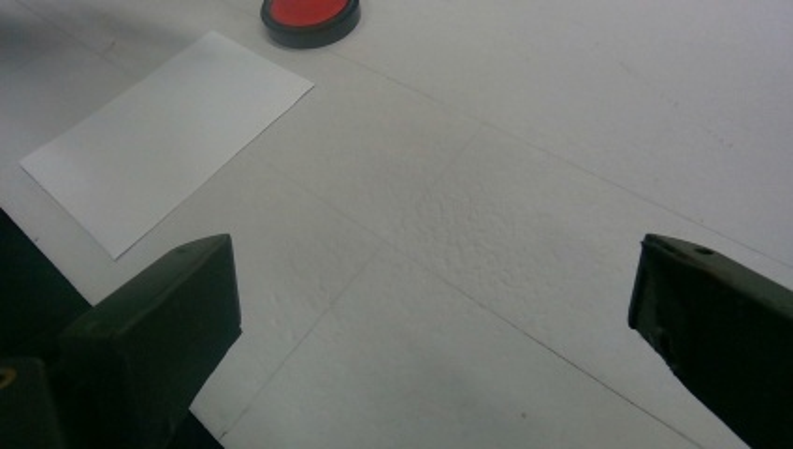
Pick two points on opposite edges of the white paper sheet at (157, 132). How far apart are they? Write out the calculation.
Actual size ≈ 14.8 cm
Opposite edges: (68, 210), (251, 50)
Apparent size = √((251 - 68)² + (210 - 50)²) = 243 px
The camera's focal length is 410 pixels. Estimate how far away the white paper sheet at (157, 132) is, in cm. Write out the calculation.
Distance = focal length · actual size / apparent size = 410 · 14.8 / 243 = 25.0 cm
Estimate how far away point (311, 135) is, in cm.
23.5
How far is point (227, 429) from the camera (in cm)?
16.2
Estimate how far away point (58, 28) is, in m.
0.31
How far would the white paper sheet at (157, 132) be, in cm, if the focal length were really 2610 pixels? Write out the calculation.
Distance = focal length · actual size / apparent size = 2610 · 14.8 / 243 = 159.0 cm
